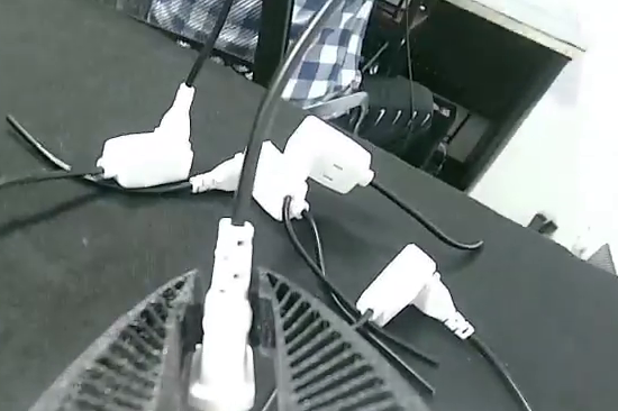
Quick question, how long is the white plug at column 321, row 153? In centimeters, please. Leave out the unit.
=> 6
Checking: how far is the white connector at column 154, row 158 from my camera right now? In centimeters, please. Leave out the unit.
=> 30
